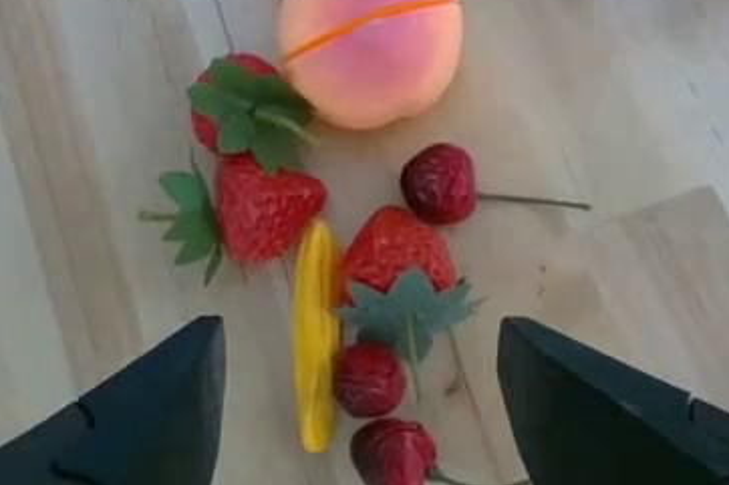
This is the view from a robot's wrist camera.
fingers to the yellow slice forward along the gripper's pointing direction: 7 centimeters
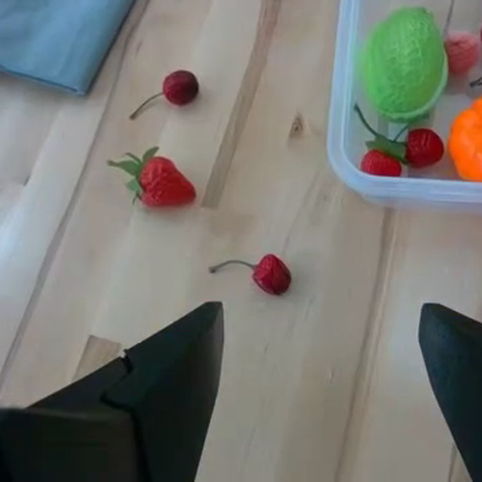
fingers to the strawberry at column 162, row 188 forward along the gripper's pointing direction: 17 centimeters
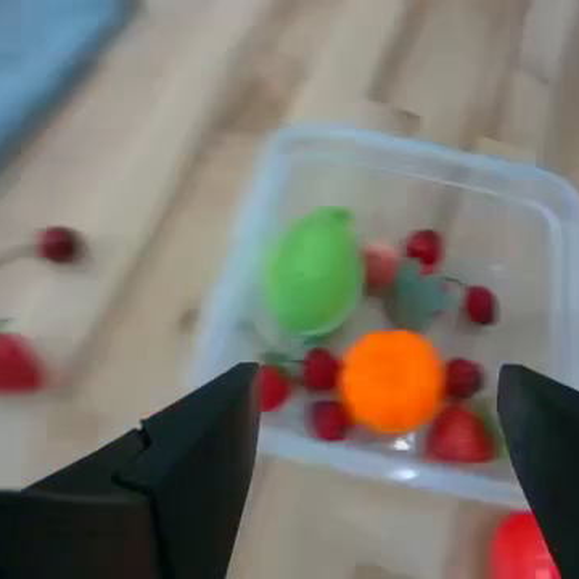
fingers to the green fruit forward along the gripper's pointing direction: 15 centimeters
